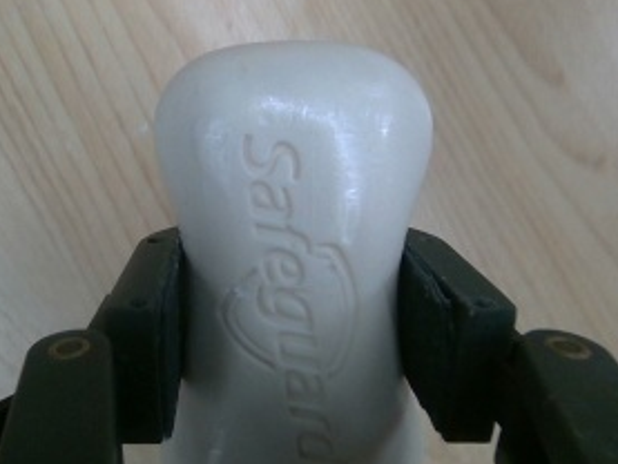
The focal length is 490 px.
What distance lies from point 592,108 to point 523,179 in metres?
0.035

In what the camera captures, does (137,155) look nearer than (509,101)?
Yes

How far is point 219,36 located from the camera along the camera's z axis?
15.9 cm

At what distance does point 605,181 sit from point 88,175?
17.9 centimetres

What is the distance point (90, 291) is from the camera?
0.506ft

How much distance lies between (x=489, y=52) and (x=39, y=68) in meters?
0.152

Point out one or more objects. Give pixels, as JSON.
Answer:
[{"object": "white soap bar", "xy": [293, 275]}]

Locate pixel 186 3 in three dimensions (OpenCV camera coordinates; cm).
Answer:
(-4.1, -7.6, 15.7)

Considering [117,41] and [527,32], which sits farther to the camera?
[527,32]

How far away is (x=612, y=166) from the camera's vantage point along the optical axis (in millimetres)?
184

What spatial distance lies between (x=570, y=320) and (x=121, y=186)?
16.3cm

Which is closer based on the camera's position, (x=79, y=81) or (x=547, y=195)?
(x=79, y=81)

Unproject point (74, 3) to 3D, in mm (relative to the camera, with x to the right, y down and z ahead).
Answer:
(-77, -75, 151)

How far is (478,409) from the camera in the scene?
0.251 ft

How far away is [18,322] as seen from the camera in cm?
15.0

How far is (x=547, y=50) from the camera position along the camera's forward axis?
179 mm

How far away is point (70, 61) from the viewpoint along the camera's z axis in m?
0.151

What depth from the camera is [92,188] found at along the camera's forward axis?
0.154 metres
